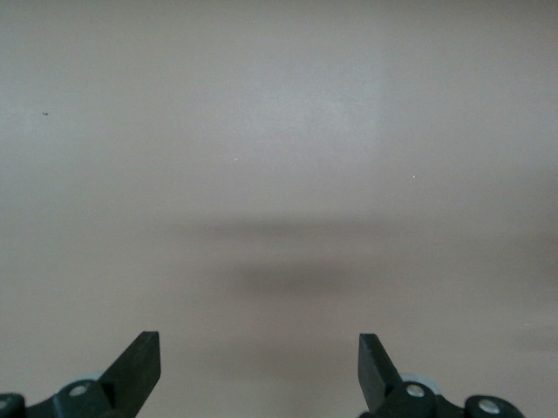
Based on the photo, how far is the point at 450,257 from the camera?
53.8cm

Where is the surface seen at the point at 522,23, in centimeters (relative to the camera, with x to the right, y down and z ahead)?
(34.3, -26.9, 47.9)

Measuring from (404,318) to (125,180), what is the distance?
0.511 metres

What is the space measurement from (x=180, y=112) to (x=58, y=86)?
0.655 ft

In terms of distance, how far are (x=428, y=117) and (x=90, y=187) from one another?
1.803ft

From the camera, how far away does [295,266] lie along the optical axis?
556mm

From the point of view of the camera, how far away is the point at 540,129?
49.9cm

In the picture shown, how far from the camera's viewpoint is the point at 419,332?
560mm

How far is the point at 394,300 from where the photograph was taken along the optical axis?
1.818ft

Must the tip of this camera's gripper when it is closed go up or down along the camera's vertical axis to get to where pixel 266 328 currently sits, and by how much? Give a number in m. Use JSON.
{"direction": "down", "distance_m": 0.136}

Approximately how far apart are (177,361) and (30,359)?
276 millimetres

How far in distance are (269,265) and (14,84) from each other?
501 millimetres

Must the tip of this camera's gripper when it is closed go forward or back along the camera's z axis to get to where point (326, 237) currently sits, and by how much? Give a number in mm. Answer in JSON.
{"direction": "forward", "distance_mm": 380}

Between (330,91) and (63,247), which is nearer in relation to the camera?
(330,91)

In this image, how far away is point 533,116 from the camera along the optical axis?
49.7 centimetres

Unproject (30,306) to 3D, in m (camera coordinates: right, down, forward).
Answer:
(-0.447, 0.167, 0.597)

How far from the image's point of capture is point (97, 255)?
574 millimetres

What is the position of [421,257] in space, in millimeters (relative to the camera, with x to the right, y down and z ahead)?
(224, 72, 541)

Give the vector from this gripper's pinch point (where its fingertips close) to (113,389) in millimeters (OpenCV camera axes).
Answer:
(-47, -2, -50)

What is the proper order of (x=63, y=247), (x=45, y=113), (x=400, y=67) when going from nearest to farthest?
1. (x=400, y=67)
2. (x=45, y=113)
3. (x=63, y=247)

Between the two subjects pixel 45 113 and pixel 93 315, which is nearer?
pixel 45 113

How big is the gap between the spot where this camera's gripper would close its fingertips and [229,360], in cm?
47.5

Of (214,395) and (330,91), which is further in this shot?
(214,395)

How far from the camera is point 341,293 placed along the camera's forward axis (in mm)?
558

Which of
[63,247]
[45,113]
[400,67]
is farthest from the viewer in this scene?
[63,247]

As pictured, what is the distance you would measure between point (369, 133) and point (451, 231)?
202mm

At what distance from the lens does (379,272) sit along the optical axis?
548 mm
